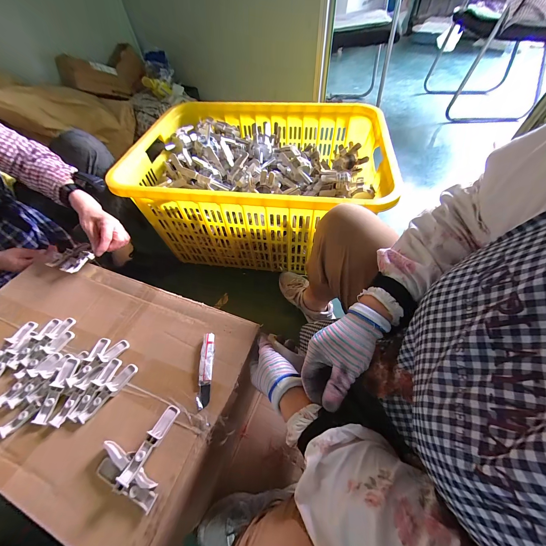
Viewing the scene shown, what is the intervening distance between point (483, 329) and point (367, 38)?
203.1 cm

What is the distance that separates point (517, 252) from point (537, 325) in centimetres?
6.3

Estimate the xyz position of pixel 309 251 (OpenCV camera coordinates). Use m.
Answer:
(0.117, -0.070, 0.736)

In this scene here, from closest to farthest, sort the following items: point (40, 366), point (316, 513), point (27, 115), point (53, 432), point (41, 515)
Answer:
point (316, 513)
point (41, 515)
point (53, 432)
point (40, 366)
point (27, 115)

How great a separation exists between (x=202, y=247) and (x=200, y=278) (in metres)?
0.213

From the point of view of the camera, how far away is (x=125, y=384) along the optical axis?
1.294ft

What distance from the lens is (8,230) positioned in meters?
0.614

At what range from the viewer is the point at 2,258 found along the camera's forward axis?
546 mm

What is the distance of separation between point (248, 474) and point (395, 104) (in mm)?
2363

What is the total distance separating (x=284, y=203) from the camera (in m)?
0.562

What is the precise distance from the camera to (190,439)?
34.4 cm

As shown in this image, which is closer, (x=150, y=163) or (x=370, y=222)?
(x=370, y=222)

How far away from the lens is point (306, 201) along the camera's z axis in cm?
55.1

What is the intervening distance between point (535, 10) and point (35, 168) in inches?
79.83

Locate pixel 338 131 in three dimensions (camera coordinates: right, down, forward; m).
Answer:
(0.253, -0.543, 0.889)

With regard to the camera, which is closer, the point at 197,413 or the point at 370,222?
the point at 197,413

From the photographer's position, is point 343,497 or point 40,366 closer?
point 343,497

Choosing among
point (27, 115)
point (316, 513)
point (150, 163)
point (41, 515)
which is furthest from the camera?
point (27, 115)

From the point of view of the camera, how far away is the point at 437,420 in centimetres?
17.2

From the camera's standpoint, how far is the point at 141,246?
2.896 ft

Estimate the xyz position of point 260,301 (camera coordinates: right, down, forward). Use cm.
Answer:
(-5.6, 13.3, 105.9)

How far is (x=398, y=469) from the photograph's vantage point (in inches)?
9.15

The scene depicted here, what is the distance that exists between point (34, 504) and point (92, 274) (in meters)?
0.390
